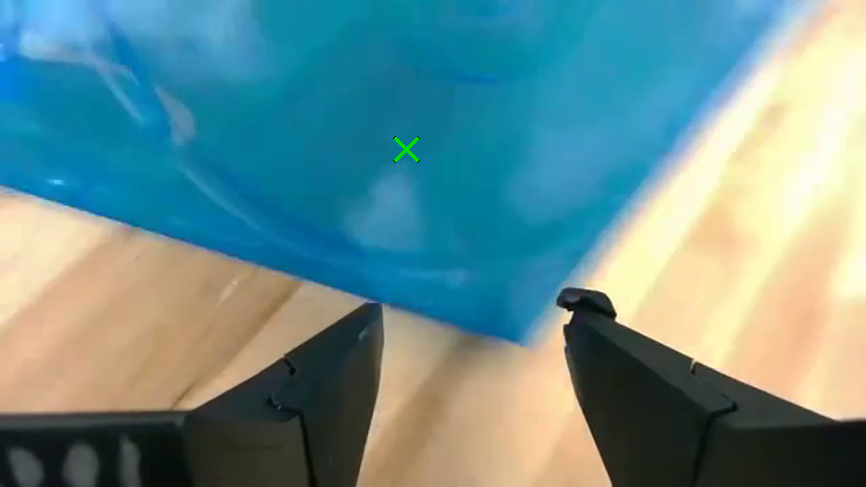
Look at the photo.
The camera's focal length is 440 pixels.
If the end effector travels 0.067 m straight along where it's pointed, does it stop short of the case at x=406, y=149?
no
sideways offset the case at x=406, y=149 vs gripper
left: 0.019 m
